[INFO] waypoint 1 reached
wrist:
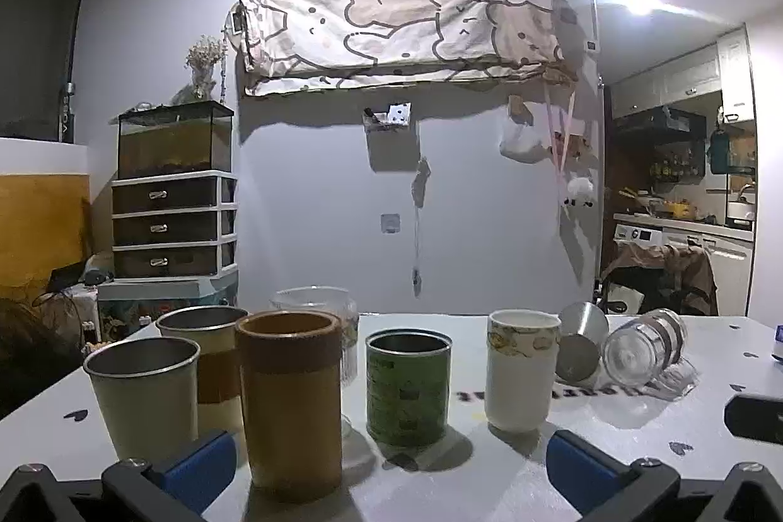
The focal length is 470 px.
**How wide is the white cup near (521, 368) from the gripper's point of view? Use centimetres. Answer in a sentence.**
A grasp on the white cup near (521, 368) requires a jaw opening of about 6.0 centimeters.

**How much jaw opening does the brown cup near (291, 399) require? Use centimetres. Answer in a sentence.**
A grasp on the brown cup near (291, 399) requires a jaw opening of about 6.7 centimeters.

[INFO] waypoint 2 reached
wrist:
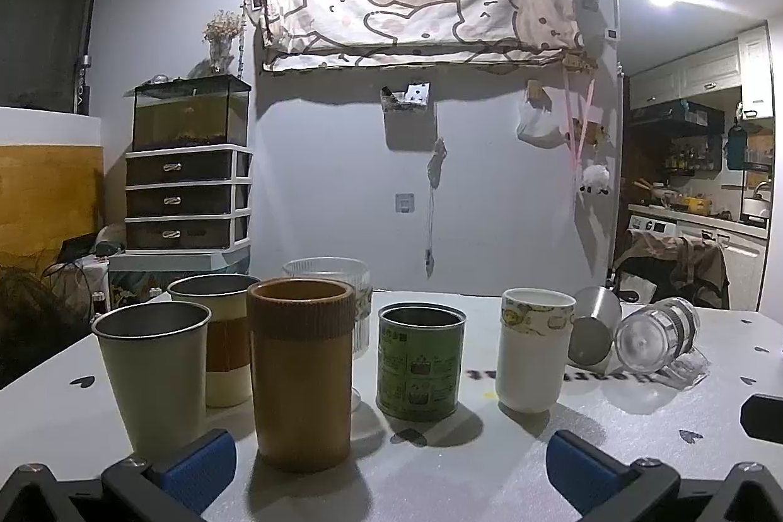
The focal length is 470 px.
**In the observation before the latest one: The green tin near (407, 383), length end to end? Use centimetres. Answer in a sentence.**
Taking its longest dimension, the green tin near (407, 383) measures about 10.7 centimeters.

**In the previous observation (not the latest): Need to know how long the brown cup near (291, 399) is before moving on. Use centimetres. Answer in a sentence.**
The true length of the brown cup near (291, 399), not its pixel size, is 13.5 centimeters.

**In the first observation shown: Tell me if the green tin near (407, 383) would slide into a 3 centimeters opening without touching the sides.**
no

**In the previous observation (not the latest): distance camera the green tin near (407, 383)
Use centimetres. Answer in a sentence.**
The distance from the camera to the green tin near (407, 383) is 37.5 centimeters.

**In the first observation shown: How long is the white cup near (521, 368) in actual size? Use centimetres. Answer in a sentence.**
Physically, the white cup near (521, 368) is about 11.1 centimeters in length.

